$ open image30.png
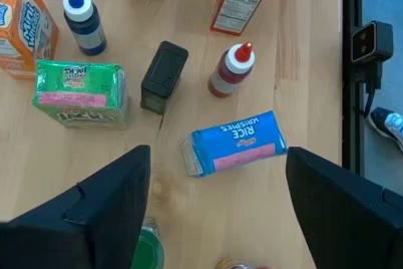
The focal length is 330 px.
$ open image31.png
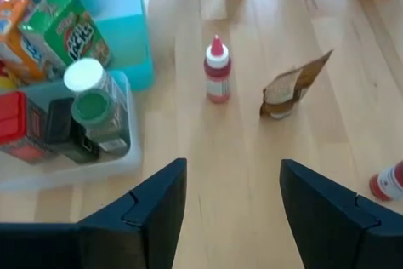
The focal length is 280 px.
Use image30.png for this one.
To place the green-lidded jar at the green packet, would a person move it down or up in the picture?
Up.
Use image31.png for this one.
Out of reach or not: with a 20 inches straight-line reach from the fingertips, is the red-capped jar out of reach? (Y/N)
N.
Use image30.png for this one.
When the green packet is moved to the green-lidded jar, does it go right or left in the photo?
Right.
